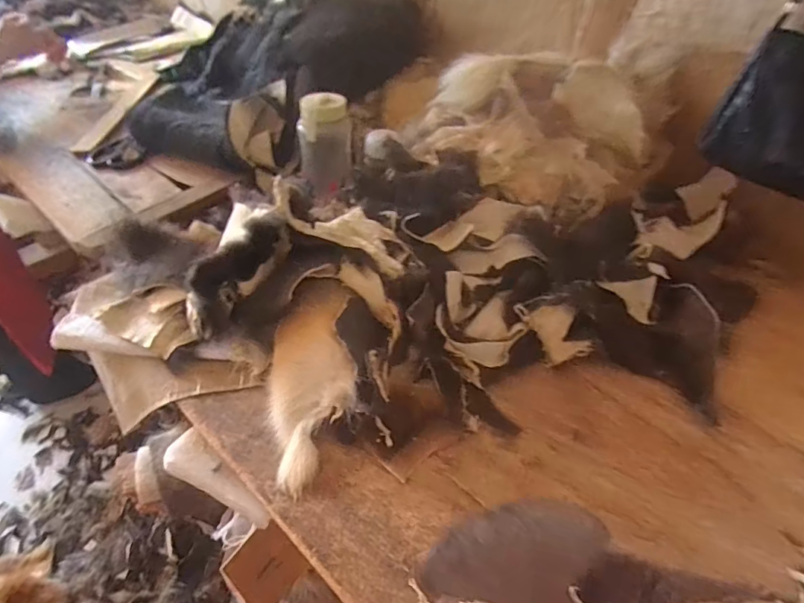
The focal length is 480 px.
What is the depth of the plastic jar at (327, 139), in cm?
73.2
